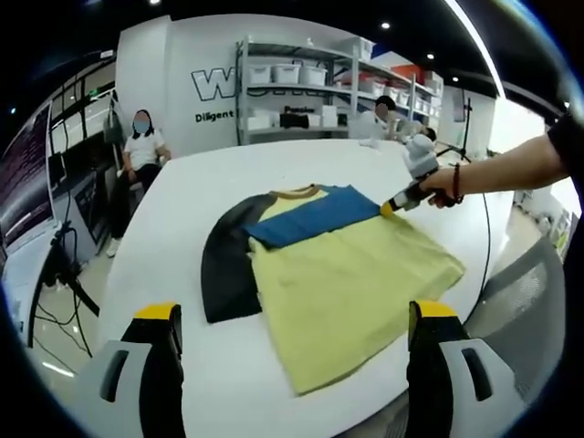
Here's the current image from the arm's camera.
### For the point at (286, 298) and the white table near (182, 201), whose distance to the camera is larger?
Farther: the white table near (182, 201)

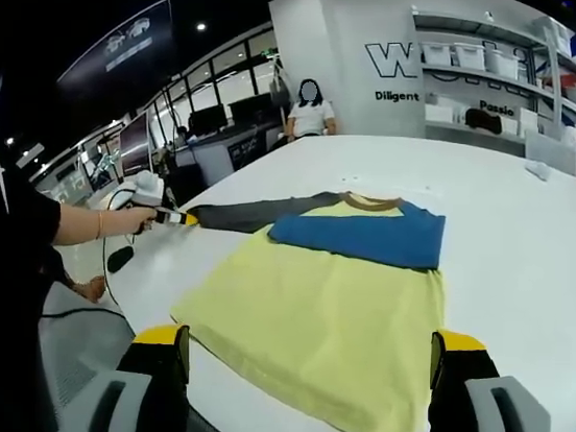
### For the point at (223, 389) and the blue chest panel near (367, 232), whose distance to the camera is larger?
Farther: the blue chest panel near (367, 232)

